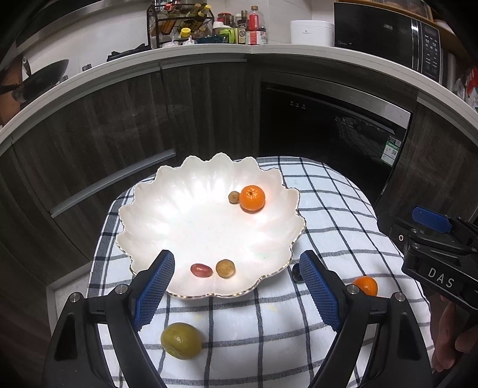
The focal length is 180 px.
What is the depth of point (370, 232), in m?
0.28
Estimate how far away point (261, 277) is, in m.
0.19
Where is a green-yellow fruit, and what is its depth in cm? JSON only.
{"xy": [181, 340], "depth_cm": 14.7}
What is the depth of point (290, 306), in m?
0.21
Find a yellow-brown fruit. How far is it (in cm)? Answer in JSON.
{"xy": [226, 268], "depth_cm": 22.8}
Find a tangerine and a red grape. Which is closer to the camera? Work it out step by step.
Tangerine: pixel (252, 198), depth ≈ 31.4 cm
Red grape: pixel (202, 269), depth ≈ 23.6 cm
Depths: 23.6 < 31.4
Closer: red grape
